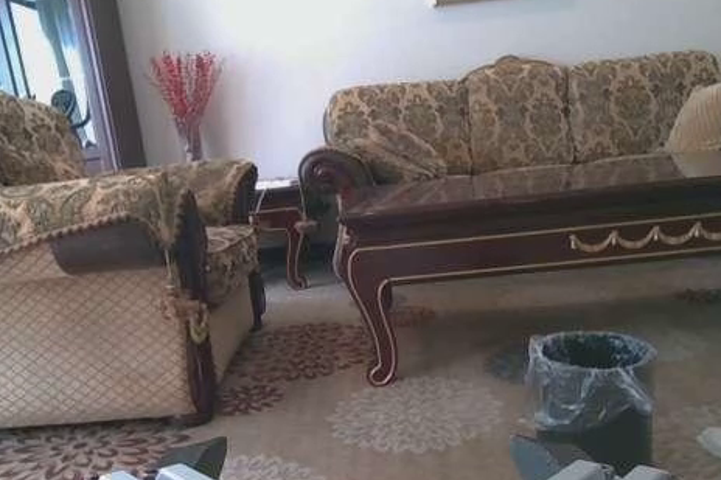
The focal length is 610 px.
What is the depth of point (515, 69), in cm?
324.8
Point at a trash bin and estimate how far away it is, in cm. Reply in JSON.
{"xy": [589, 378], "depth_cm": 108.4}
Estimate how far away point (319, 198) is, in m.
2.930
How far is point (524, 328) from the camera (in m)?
2.114
